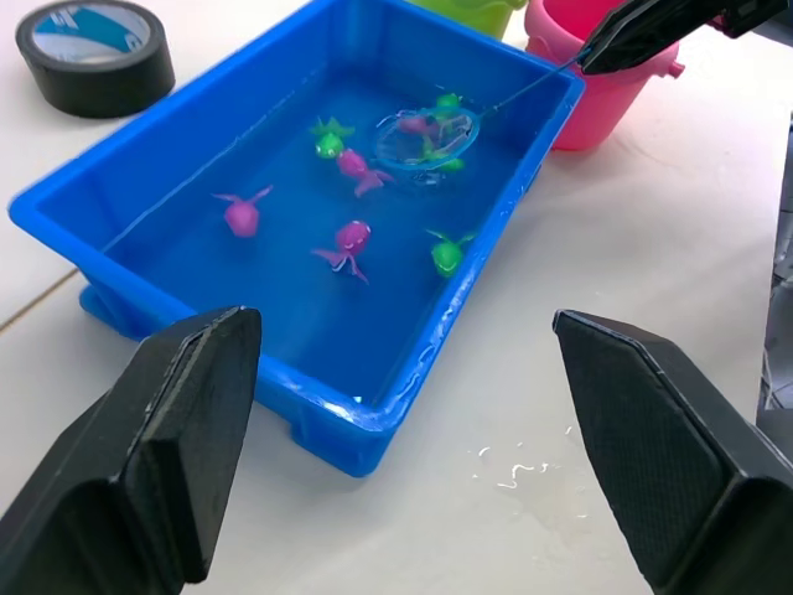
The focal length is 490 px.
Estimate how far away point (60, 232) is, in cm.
20.3
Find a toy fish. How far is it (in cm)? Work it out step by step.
Position in the image: (353, 236)
Endpoints: (338, 272), (357, 221)
Size in the image = √((357 - 338)² + (272 - 221)²) = 54 px
Actual size ≈ 3.3 cm
Depth = focal length × actual size / size in the image = 490 × 3.3 / 54 = 29.9 cm
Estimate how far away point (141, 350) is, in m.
0.07
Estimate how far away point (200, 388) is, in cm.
6.4
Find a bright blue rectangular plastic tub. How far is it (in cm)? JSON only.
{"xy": [92, 186], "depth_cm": 23.4}
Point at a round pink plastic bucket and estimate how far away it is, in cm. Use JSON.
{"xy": [554, 34], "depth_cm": 34.7}
